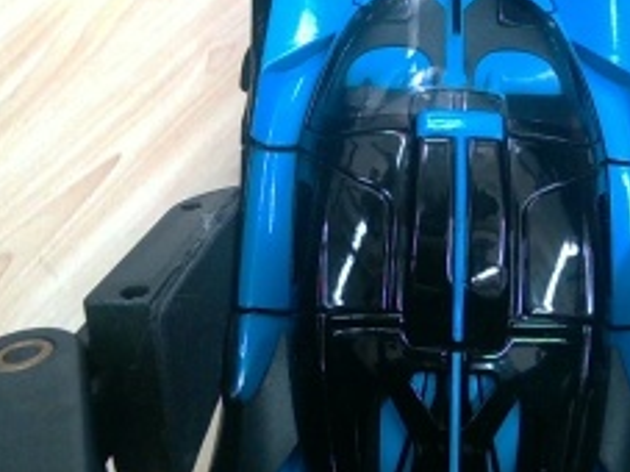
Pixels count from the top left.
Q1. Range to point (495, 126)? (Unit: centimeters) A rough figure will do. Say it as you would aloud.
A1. seven centimetres

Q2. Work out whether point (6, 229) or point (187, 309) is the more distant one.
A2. point (6, 229)

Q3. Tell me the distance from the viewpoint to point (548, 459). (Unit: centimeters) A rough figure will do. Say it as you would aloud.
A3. seven centimetres

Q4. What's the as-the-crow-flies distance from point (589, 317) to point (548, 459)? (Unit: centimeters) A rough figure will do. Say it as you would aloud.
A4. two centimetres

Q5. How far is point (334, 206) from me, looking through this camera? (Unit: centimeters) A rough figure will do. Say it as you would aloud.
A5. eight centimetres

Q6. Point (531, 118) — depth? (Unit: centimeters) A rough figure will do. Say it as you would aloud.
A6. seven centimetres

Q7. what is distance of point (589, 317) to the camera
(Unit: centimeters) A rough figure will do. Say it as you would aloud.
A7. seven centimetres

